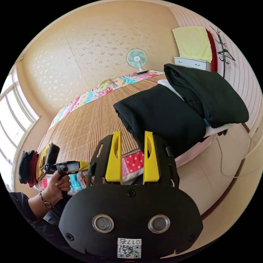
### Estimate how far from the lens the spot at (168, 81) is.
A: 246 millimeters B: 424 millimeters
A

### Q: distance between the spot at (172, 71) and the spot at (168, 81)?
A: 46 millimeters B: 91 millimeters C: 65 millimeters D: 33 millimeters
C

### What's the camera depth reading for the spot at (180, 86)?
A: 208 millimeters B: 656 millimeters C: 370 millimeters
A

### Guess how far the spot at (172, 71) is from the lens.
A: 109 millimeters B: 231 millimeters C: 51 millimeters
B

